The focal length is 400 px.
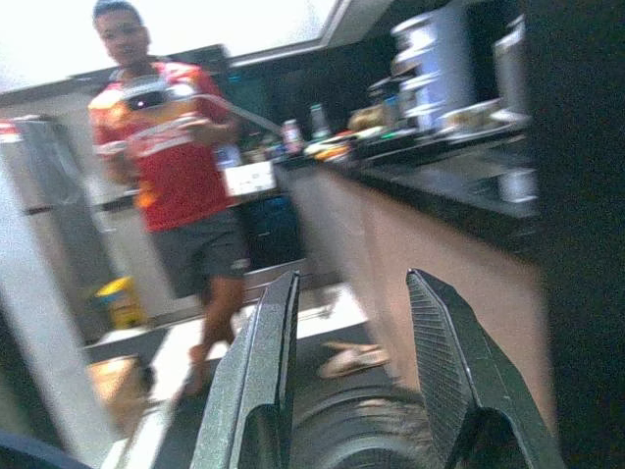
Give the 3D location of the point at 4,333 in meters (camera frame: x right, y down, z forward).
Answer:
(-0.760, 0.243, 0.987)

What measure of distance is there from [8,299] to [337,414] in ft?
3.086

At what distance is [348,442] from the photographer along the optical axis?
528mm

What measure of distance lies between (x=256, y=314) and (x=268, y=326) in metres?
0.011

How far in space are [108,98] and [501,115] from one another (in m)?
1.257

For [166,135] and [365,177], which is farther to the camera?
[166,135]

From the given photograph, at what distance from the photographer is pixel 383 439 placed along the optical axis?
521 mm

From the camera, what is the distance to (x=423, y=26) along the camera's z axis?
51.15 inches

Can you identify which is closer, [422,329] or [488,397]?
[488,397]

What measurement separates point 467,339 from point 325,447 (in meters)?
0.527

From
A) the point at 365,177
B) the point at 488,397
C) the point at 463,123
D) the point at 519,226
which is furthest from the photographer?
the point at 463,123

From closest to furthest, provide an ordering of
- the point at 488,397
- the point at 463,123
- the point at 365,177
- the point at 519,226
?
the point at 488,397 → the point at 519,226 → the point at 365,177 → the point at 463,123

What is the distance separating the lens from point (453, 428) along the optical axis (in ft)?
0.243

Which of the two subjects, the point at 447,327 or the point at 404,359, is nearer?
the point at 447,327

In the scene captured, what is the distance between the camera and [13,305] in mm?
1022

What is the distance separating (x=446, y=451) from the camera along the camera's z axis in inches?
3.04

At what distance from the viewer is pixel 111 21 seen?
48.12 inches

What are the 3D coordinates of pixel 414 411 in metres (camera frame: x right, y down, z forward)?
(0.130, 0.224, 0.506)

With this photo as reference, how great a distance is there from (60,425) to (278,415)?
1.298m

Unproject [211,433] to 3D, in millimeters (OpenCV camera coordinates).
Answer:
(-16, 32, 65)

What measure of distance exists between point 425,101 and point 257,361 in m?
1.424

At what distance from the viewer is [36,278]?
1129mm

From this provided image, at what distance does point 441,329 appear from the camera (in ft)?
0.275
